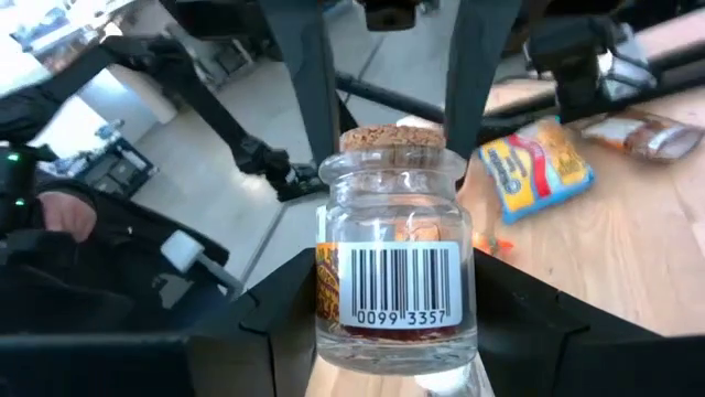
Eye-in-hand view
The real-world width of the jar is close to 3.8 centimetres.
In the real scene, the jar seen at x=398, y=210 and the paper label seen at x=399, y=283 are separated by 1.6 centimetres, point to point.
